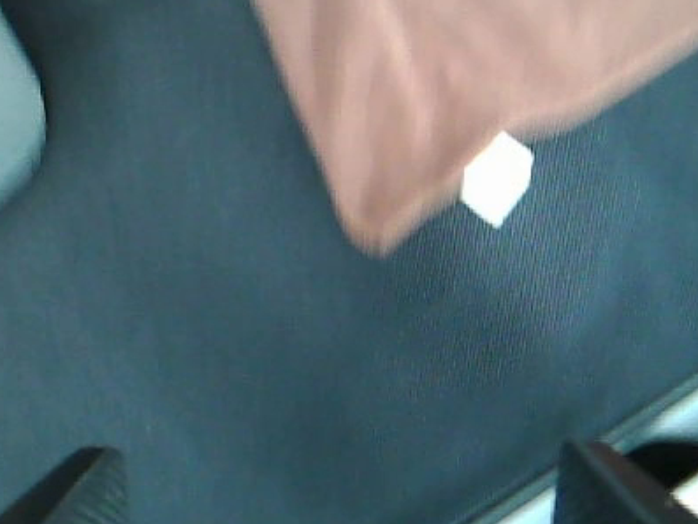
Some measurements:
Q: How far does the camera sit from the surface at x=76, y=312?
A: ~38.1 cm
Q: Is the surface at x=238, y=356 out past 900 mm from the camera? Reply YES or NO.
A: NO
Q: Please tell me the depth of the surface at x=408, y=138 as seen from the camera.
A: ~39.3 cm
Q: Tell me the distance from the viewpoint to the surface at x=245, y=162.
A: ~39.4 cm
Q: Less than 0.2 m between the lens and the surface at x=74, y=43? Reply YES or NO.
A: NO
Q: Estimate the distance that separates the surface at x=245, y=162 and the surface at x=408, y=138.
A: ~7.5 cm
